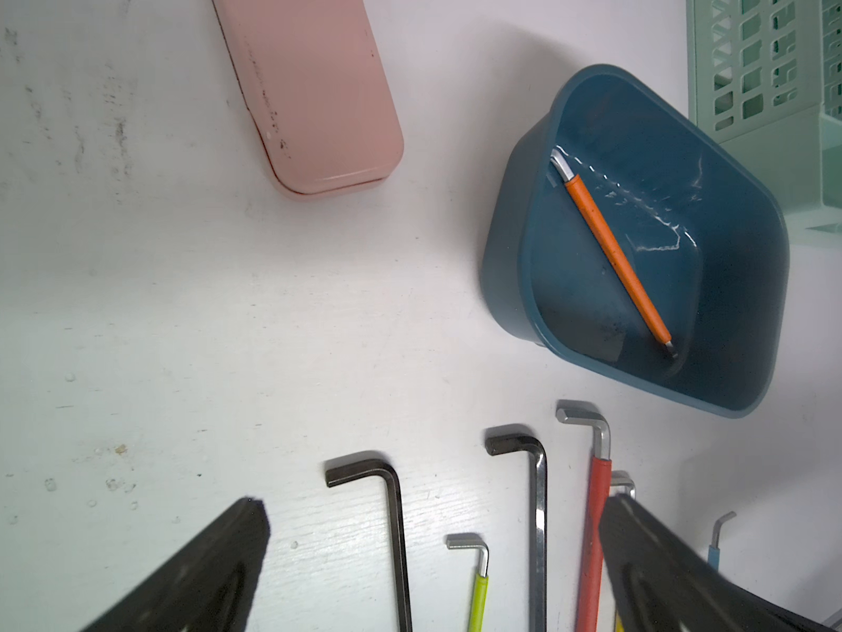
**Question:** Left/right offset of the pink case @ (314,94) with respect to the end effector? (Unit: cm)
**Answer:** 6.1 cm left.

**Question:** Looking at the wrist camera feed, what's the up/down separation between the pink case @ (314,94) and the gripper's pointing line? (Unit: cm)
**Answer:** 9.9 cm up.

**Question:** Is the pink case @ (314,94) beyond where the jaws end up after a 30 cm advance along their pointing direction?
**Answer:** No.

